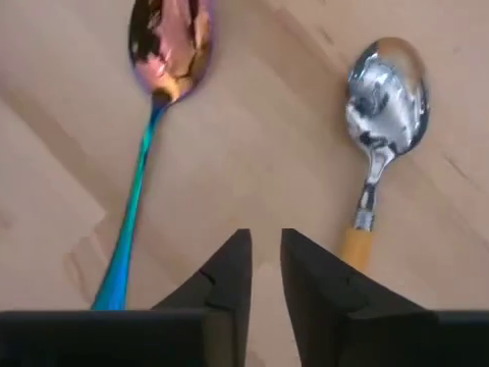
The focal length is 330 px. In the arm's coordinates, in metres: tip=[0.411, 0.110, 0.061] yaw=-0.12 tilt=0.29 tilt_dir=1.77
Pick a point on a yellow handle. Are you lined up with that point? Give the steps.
Yellow handle: at (358, 245)
Spot straight below the gripper: (270, 208)
Gap right in the picture ~ 0.044 m
Gap up in the picture ~ -0.016 m
Picture right, in the arm's axes = (cos(yaw), sin(yaw)) = (cos(-0.12), sin(-0.12)) = (0.993, -0.120)
Picture up, in the arm's axes = (-sin(yaw), cos(yaw)) = (0.120, 0.993)
Move = gap right * picture right + gap up * picture up = 0.044 * (0.993, -0.120) + (-0.016) * (0.120, 0.993) = (0.042, -0.021) m
Target = tip + move = (0.411, 0.110) + (0.042, -0.021) = (0.453, 0.089) m
Distance to move = sqrt(0.042**2 + (-0.021)**2) = 0.047 m
Lined up (within 0.02 m)? 0.047 >= 0.02, so no
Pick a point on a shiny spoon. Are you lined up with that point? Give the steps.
Shiny spoon: at (170, 41)
Spot straight below the gripper: (270, 208)
Gap right in the picture ~ -0.047 m
Gap up in the picture ~ 0.081 m
Picture right, in the arm's axes = (cos(yaw), sin(yaw)) = (cos(-0.12), sin(-0.12)) = (0.993, -0.120)
Picture up, in the arm's axes = (-sin(yaw), cos(yaw)) = (0.120, 0.993)
Move = gap right * picture right + gap up * picture up = -0.047 * (0.993, -0.120) + 0.081 * (0.120, 0.993) = (-0.037, 0.086) m
Target = tip + move = (0.411, 0.110) + (-0.037, 0.086) = (0.374, 0.196) m
Distance to move = sqrt((-0.037)**2 + 0.086**2) = 0.094 m
Lined up (within 0.02 m)? 0.094 >= 0.02, so no
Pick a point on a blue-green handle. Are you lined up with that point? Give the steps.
Blue-green handle: at (111, 294)
Spot straight below the gripper: (270, 208)
Gap right in the picture ~ -0.088 m
Gap up in the picture ~ -0.049 m
Picture right, in the arm's axes = (cos(yaw), sin(yaw)) = (cos(-0.12), sin(-0.12)) = (0.993, -0.120)
Picture up, in the arm's axes = (-sin(yaw), cos(yaw)) = (0.120, 0.993)
Move = gap right * picture right + gap up * picture up = -0.088 * (0.993, -0.120) + (-0.049) * (0.120, 0.993) = (-0.093, -0.038) m
Target = tip + move = (0.411, 0.110) + (-0.093, -0.038) = (0.318, 0.072) m
Distance to move = sqrt((-0.093)**2 + (-0.038)**2) = 0.100 m
Lined up (within 0.02 m)? 0.100 >= 0.02, so no
